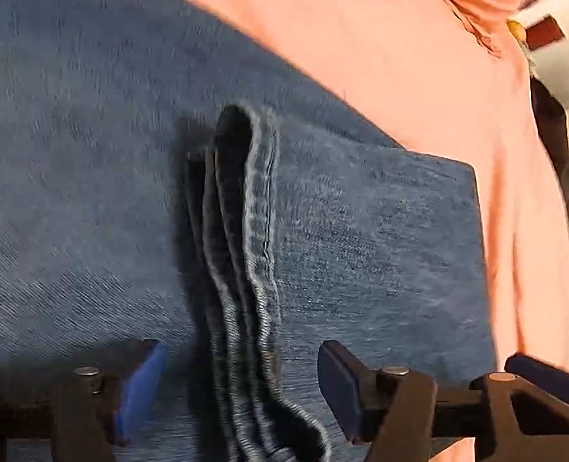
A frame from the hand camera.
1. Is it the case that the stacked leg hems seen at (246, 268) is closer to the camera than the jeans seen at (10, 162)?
no
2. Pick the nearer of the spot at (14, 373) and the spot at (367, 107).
the spot at (14, 373)
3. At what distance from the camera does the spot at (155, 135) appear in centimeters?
17.7 centimeters
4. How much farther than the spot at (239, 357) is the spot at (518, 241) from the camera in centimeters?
41.7 centimeters
